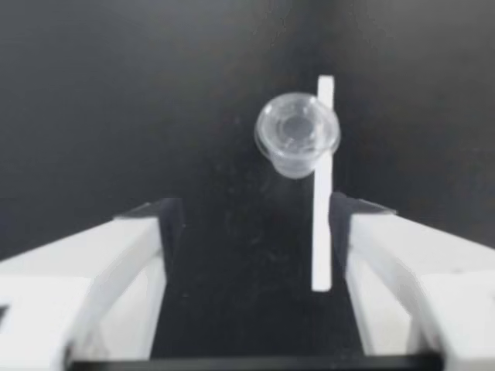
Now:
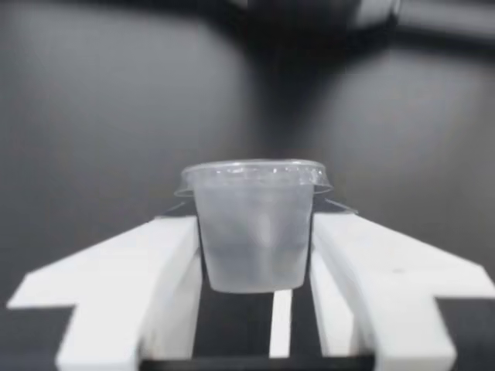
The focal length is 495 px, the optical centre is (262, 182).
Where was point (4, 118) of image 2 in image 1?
out of view
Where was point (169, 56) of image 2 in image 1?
out of view
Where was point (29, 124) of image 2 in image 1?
out of view
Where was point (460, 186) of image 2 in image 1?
out of view
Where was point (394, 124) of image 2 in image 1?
out of view
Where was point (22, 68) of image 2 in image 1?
out of view
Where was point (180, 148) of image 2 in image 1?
out of view
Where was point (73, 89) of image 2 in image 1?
out of view
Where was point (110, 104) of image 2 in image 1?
out of view
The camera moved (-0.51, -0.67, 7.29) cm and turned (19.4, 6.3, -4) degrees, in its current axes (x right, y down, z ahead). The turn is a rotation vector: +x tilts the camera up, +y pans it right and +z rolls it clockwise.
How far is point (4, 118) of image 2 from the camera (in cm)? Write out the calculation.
Match in image 1: out of view, so can't triangulate
Depth by eye ≈ 29.6 cm
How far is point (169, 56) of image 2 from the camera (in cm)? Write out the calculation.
Match in image 1: out of view, so can't triangulate
Depth by eye ≈ 37.6 cm
